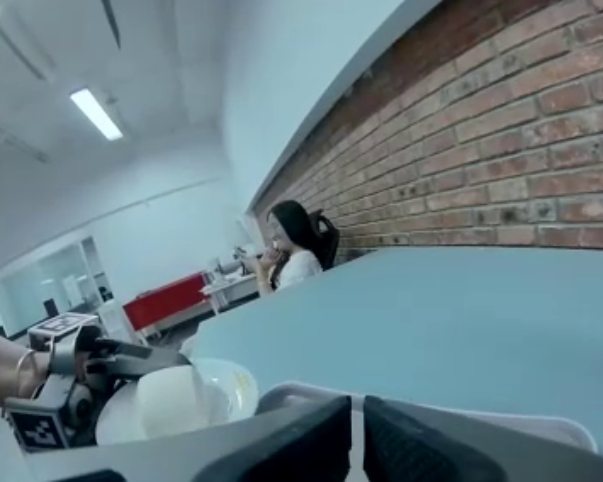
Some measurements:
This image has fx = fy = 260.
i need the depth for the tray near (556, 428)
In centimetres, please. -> 9.2 centimetres.
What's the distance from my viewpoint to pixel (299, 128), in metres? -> 1.262 metres.
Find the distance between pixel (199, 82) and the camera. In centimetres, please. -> 302.0 centimetres.
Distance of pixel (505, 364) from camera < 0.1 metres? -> No.
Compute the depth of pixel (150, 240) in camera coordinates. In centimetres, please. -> 382.6 centimetres.
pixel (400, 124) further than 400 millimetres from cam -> Yes.
